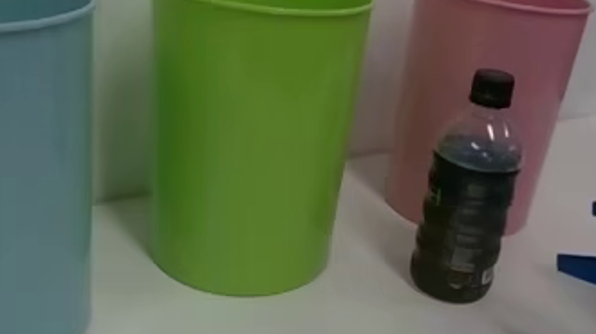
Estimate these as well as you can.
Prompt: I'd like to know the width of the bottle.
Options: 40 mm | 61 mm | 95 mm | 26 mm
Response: 61 mm

